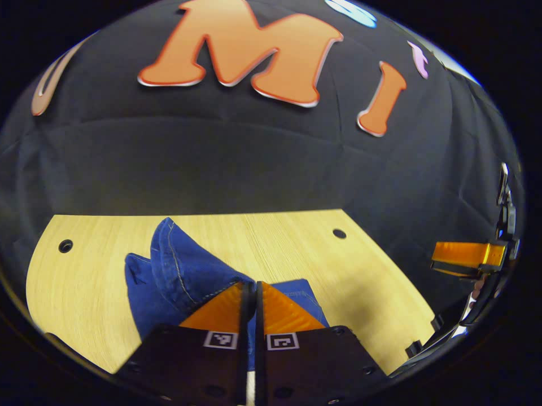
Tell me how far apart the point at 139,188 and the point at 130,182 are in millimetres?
31

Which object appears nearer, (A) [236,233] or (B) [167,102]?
(B) [167,102]

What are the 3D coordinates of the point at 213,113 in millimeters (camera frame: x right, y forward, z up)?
(-114, 318, 213)

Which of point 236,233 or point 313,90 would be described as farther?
point 236,233

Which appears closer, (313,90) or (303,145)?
(313,90)

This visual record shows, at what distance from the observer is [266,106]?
336mm

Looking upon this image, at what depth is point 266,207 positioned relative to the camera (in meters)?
0.573

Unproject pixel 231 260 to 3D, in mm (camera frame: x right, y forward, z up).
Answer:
(-86, 373, -145)

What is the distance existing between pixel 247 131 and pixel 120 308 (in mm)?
518

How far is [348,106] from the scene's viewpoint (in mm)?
395

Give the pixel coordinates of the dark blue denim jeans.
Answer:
(182,273)

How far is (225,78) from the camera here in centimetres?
25.4

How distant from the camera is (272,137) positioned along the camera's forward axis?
0.396 metres

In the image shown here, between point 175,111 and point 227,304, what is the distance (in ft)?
1.252

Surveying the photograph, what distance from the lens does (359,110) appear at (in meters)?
0.410

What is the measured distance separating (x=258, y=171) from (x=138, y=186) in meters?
0.327

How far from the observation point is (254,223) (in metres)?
0.526

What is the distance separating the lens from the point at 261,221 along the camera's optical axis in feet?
1.792
